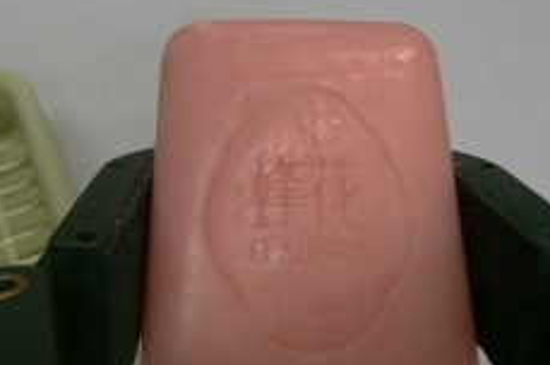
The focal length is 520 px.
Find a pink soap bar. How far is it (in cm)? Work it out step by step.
Position in the image: (308, 349)
Edge pixels: (152, 234), (457, 234)
Span in the image = 457 - 152 = 305 px
Physical span ~ 4.8 cm
Depth = focal length * physical span / span in the image = 520 * 4.8 / 305 = 8.2 cm
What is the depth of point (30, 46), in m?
0.241
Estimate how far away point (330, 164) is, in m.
0.083
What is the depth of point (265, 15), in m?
0.262
